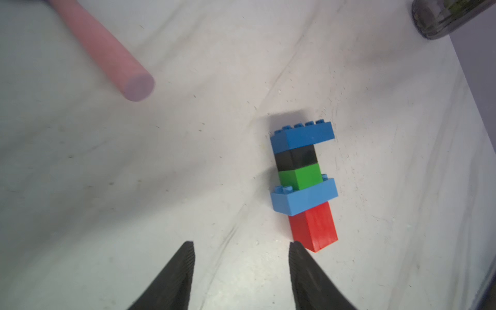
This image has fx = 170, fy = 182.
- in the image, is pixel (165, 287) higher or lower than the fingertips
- Lower.
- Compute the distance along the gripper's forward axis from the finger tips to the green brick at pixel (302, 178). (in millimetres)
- 90 mm.
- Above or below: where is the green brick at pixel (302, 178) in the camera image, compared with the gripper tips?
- Above.
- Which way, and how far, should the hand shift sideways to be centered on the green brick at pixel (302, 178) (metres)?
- Right: 0.060 m.
